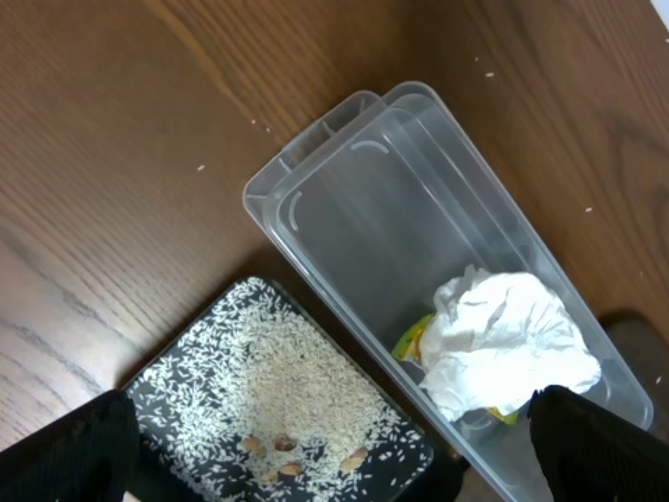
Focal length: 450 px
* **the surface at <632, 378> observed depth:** 13.4 inches.
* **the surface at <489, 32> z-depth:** 15.5 inches.
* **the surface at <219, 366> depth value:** 14.5 inches.
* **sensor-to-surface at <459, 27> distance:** 15.2 inches.
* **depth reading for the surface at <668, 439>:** 19.1 inches.
